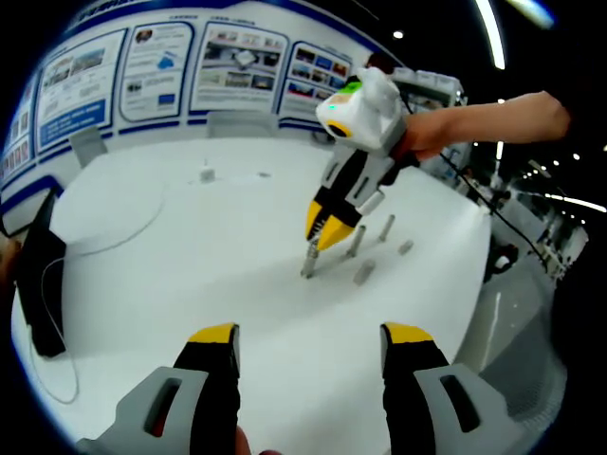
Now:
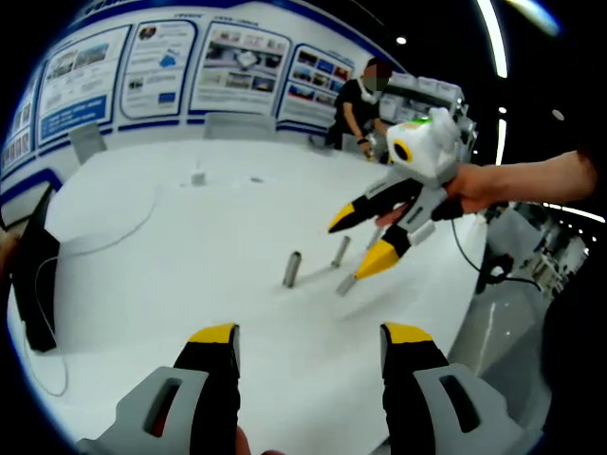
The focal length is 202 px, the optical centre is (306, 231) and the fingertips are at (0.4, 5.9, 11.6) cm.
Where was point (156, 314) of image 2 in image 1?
[162, 313]
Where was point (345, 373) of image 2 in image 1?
[348, 370]
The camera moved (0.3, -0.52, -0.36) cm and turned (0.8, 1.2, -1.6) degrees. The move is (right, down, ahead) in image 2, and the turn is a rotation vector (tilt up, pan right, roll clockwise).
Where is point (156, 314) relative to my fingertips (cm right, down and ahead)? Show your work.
Match in image 1: (162, 313)
Lens distortion: too large to triangulate
Depth ≈ 17.3 cm
Right of the camera ≈ -17.5 cm
Down from the camera ≈ 9.7 cm
From the fingertips = (right, down, depth) - fingertips = (-17.5, 9.7, 17.3) - (0.4, 5.9, 11.6) = (-17.9, 3.8, 5.7) cm
If I closed now, would that point be between the fingertips? no
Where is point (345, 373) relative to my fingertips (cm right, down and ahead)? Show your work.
Match in image 1: (348, 370)
Lens distortion: too large to triangulate
Depth ≈ 18.1 cm
Right of the camera ≈ 4.3 cm
Down from the camera ≈ 15.7 cm
From the fingertips = (right, down, depth) - fingertips = (4.3, 15.7, 18.1) - (0.4, 5.9, 11.6) = (3.9, 9.8, 6.5) cm
If I closed now, would that point be between the fingertips? no
